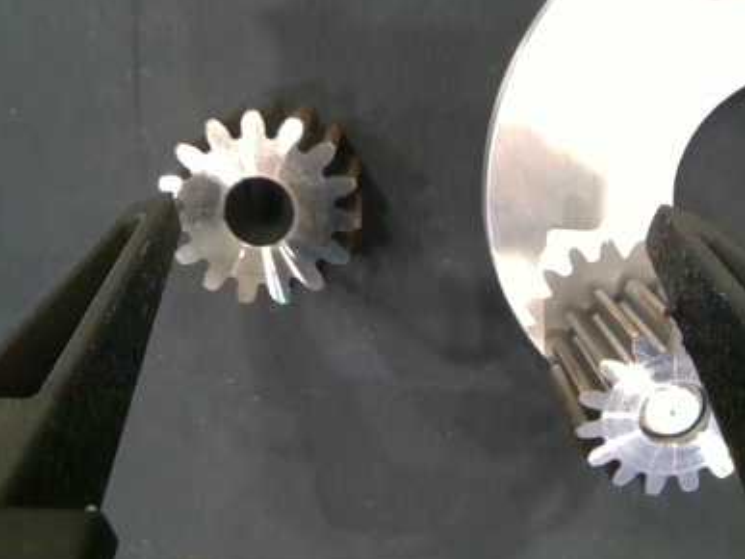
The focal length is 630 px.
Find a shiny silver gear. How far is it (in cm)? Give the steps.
Pixel: (253, 155)
Edges: (242, 116), (284, 302)
Apparent size = sqrt((284 - 242)^2 + (302 - 116)^2) = 191 px
Actual size: about 4.0 cm
Distance from the camera = focal length * actual size / apparent size = 630 * 4.0 / 191 = 13.2 cm
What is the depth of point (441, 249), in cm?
15.8
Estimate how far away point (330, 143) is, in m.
0.13
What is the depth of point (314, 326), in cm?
16.5
